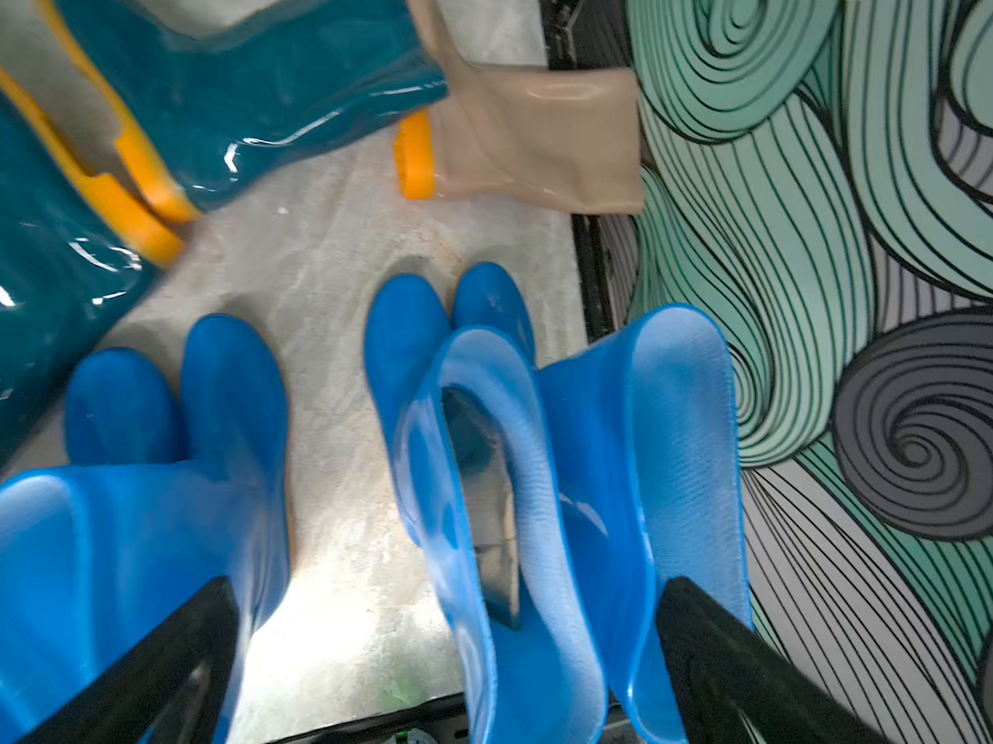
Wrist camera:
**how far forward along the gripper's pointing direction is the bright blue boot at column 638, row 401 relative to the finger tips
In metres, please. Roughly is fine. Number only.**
0.09

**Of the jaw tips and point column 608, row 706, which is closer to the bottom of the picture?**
point column 608, row 706

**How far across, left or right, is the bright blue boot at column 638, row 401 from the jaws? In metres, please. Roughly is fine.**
right: 0.08

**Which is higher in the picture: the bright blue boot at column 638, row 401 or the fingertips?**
the bright blue boot at column 638, row 401

